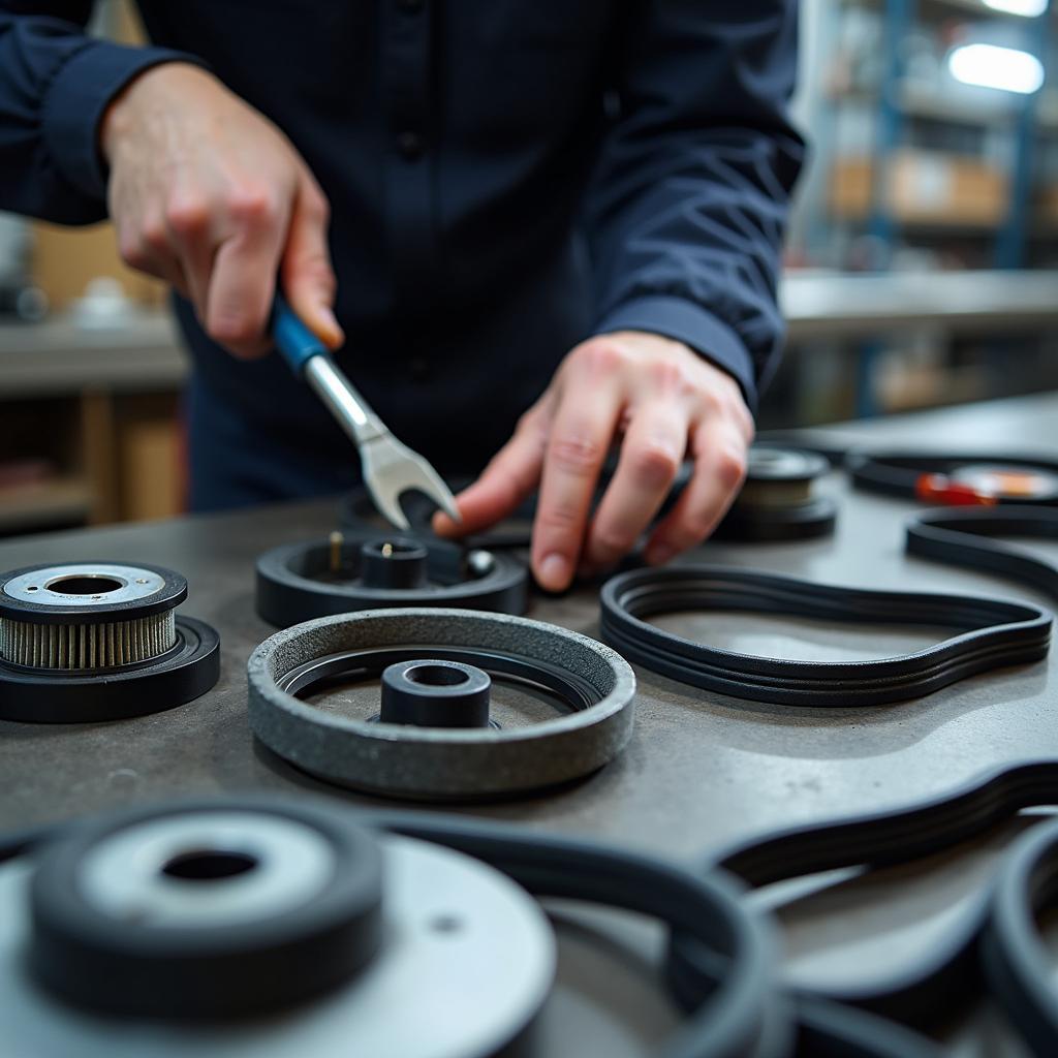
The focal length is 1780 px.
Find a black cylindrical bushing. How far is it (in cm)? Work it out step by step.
Pixel: (435, 694)
Endpoints: (382, 692), (488, 696)
Apparent span = sqrt((488 - 382)^2 + (696 - 692)^2) = 106 px
Actual span: about 4.4 cm
Distance from the camera = focal length * actual span / apparent span = 1780 * 4.4 / 106 = 73.9 cm
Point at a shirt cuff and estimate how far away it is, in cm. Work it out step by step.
Pixel: (688, 333)
Endpoints: (622, 303), (751, 366)
Apparent span = sqrt((751 - 622)^2 + (366 - 303)^2) = 144 px
Actual span: about 9.1 cm
Distance from the camera = focal length * actual span / apparent span = 1780 * 9.1 / 144 = 112.5 cm
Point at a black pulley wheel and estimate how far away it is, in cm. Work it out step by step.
Pixel: (208, 909)
Endpoints: (33, 928), (379, 887)
Apparent span = sqrt((379 - 33)^2 + (928 - 887)^2) = 348 px
Actual span: about 10.9 cm
Distance from the camera = focal length * actual span / apparent span = 1780 * 10.9 / 348 = 55.8 cm
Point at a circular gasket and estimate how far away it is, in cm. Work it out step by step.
Pixel: (441, 748)
Endpoints: (251, 697), (628, 710)
Apparent span = sqrt((628 - 251)^2 + (710 - 697)^2) = 377 px
Actual span: about 15.3 cm
Distance from the camera = focal length * actual span / apparent span = 1780 * 15.3 / 377 = 72.2 cm
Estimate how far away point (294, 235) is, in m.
1.09
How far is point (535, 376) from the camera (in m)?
1.47
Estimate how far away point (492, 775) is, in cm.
69.0
